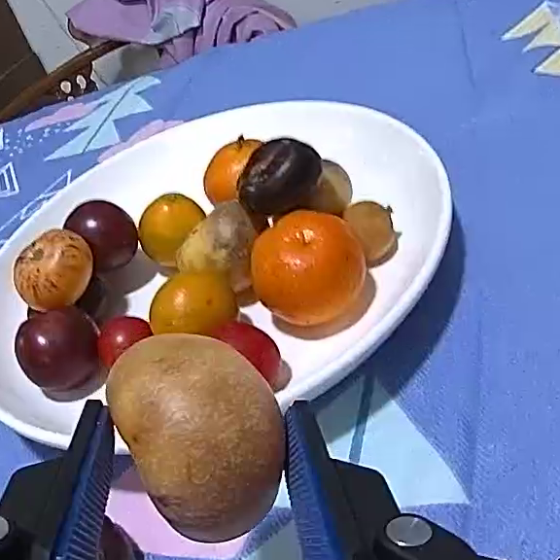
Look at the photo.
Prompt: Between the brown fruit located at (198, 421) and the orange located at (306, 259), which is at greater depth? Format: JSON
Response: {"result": "orange"}

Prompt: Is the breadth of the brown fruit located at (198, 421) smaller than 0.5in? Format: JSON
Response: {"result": false}

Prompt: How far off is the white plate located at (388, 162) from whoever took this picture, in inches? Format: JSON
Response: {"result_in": 12}

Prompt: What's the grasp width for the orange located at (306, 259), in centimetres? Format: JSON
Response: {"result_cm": 5}

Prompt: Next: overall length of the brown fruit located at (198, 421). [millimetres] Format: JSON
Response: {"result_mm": 43}

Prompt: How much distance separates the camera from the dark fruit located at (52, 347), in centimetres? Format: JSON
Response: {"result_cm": 25}

